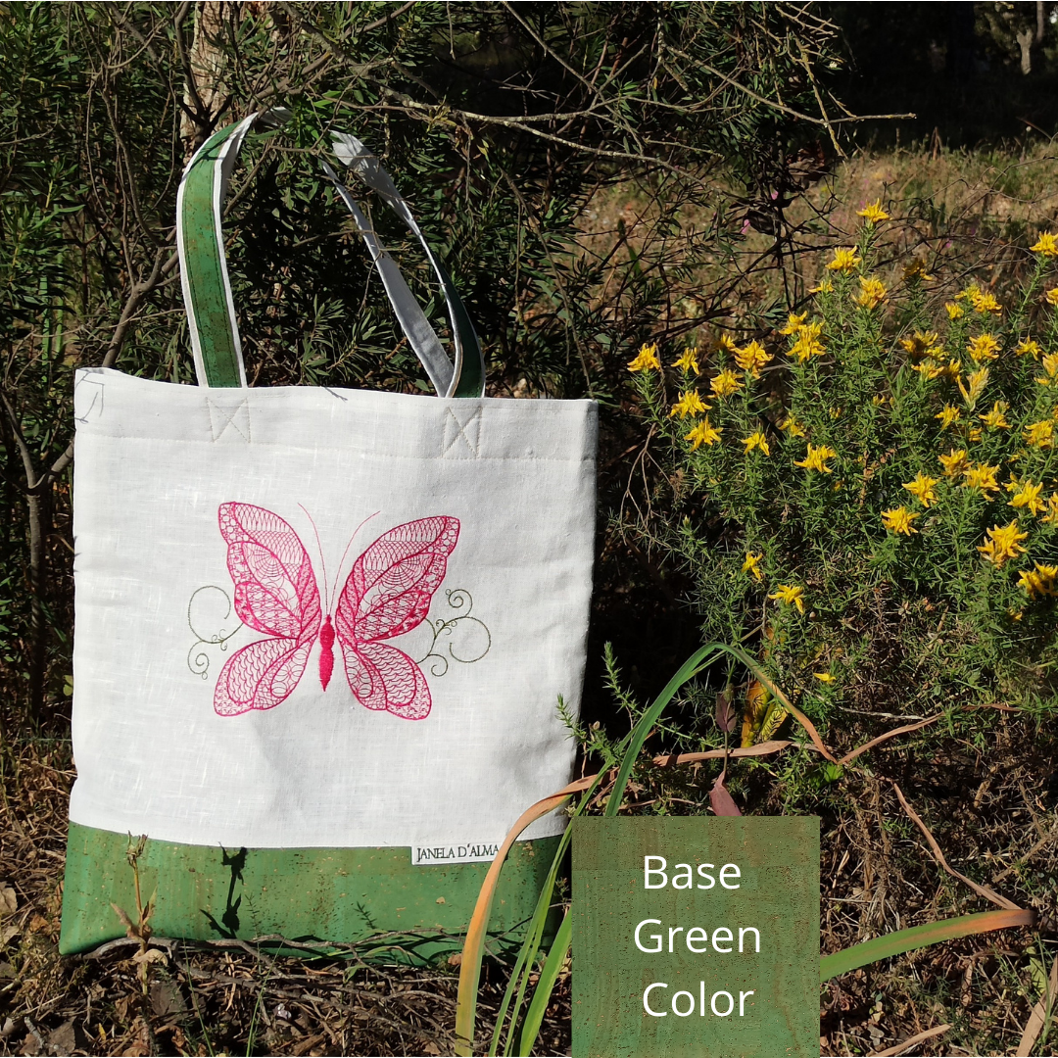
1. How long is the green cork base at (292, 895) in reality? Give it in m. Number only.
0.342
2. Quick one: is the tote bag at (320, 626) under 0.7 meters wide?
yes
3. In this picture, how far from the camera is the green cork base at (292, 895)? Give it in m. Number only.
1.076
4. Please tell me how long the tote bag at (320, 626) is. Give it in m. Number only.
0.577
